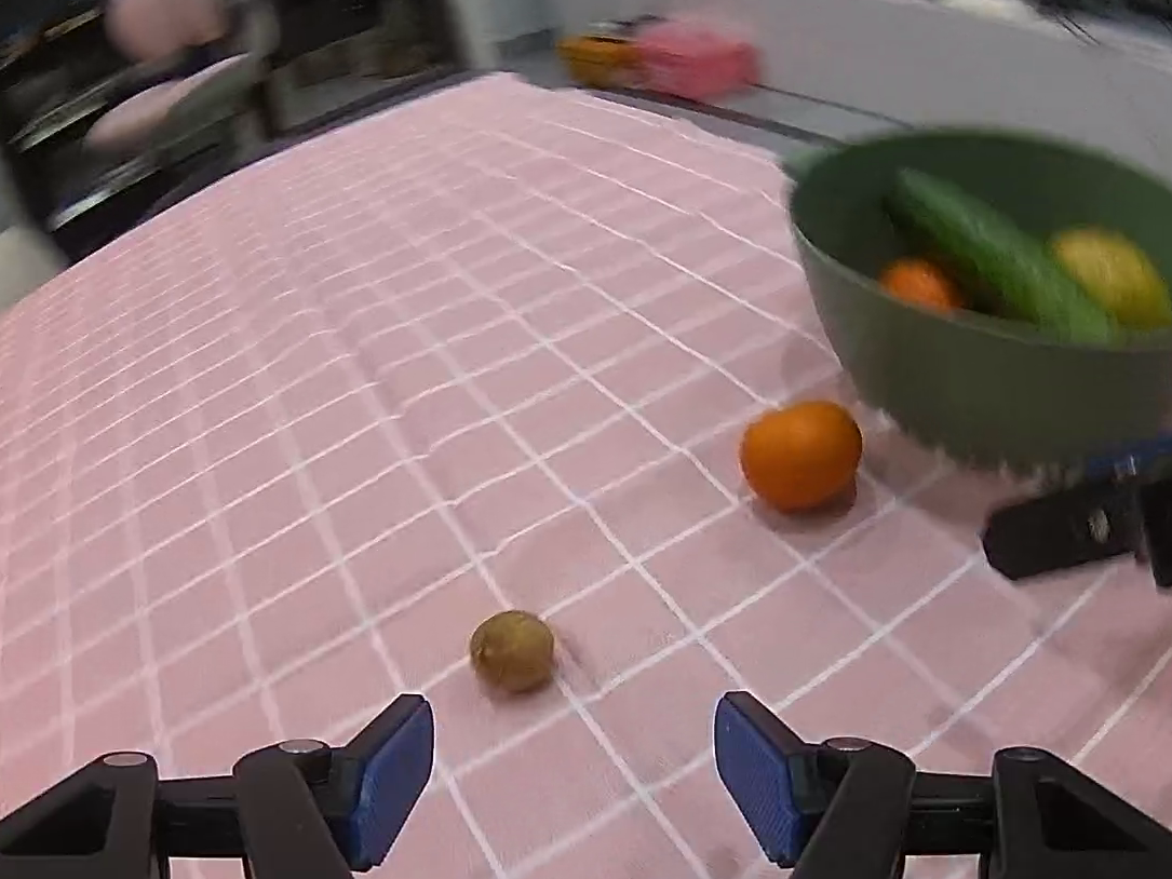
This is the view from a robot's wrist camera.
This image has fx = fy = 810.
The orange fruit at <798, 454> has a width of 2 in.
A straight line from the green perforated bowl at <985, 390> to the small orange at <906, 273> would be 4 in long.
